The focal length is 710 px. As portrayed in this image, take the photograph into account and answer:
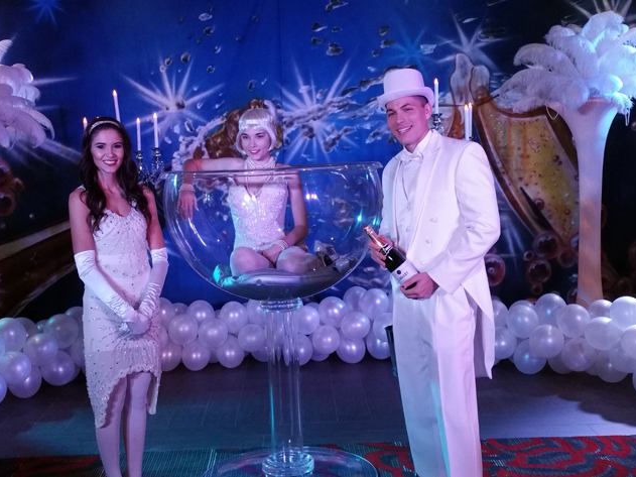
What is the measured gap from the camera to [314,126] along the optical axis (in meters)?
6.49

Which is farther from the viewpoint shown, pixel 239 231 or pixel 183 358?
pixel 183 358

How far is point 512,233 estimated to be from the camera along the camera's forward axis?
21.5 ft

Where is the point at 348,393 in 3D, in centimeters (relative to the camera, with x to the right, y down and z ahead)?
(22, 111, 507)

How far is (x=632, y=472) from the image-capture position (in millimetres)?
3563

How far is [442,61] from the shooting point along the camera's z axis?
643cm

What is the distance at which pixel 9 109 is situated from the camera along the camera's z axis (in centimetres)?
529

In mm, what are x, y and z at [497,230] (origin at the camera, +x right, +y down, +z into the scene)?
(700, -32, 2797)

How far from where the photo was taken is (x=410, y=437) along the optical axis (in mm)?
3116

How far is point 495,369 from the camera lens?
5.63 metres

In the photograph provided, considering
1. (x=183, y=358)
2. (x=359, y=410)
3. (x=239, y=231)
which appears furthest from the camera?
(x=183, y=358)

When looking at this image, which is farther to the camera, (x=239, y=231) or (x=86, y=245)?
(x=86, y=245)

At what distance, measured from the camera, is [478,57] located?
6.41m

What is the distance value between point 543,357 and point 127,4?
15.2 ft

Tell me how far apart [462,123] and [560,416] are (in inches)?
116

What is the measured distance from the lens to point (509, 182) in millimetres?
6520

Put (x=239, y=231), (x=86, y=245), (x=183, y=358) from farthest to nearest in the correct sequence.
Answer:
(x=183, y=358) → (x=86, y=245) → (x=239, y=231)

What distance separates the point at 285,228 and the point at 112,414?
4.52 ft

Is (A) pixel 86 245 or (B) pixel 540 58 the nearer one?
(A) pixel 86 245

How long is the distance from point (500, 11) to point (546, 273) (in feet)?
7.88

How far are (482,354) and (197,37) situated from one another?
4.46 metres

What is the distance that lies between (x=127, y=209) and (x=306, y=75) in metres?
3.58

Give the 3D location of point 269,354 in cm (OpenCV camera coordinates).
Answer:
(-21, 51, 312)
